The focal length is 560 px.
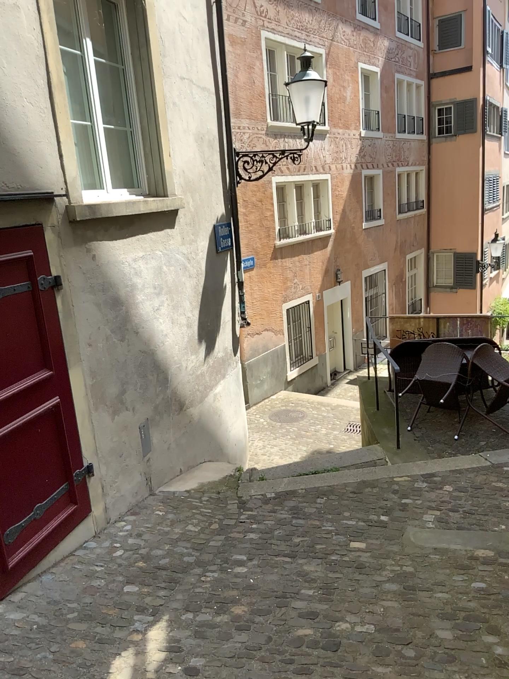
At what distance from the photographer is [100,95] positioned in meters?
4.32

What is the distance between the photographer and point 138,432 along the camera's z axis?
4660mm

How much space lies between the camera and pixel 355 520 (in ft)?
13.4

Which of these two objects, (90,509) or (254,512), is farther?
(254,512)

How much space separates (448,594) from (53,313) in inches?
108

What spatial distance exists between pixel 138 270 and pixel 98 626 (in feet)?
8.62

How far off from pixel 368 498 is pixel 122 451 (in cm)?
198

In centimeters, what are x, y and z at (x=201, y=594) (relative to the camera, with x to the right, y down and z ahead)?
(-30, 142, 312)

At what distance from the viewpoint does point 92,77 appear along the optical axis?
4227mm

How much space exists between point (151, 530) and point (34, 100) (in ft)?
9.50

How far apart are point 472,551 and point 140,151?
153 inches

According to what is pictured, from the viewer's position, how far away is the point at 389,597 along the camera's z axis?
2.98 m

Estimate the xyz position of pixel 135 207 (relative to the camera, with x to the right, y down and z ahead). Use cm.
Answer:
(-93, -101, 436)

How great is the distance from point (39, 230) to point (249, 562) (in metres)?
2.37

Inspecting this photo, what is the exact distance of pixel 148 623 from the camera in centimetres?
285

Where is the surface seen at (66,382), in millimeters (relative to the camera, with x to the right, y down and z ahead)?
(-1207, 283, 3604)

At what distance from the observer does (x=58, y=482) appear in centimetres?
355

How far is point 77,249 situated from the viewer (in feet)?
12.3

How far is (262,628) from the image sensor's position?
9.01ft
